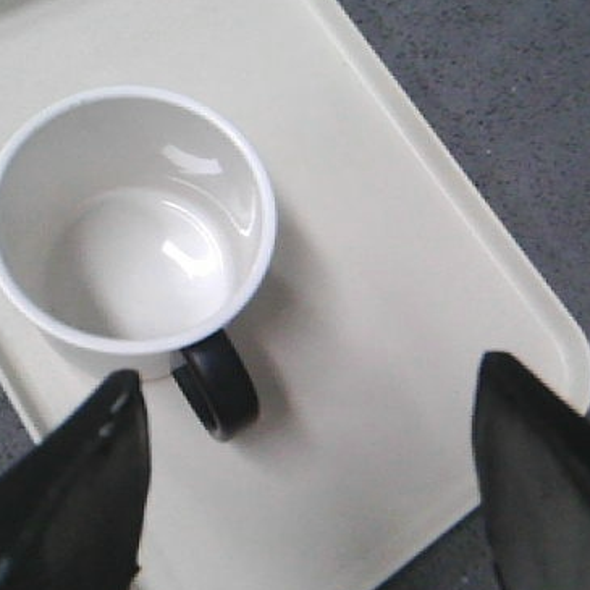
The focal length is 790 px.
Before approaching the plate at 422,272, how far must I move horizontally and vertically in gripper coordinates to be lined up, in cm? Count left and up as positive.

(-5.1, -8.3)

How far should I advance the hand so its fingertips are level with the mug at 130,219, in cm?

22.0

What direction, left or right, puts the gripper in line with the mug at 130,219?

left

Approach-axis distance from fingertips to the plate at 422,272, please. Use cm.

22.6

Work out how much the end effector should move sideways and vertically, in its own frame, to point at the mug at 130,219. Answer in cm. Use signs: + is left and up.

(7.8, -5.4)

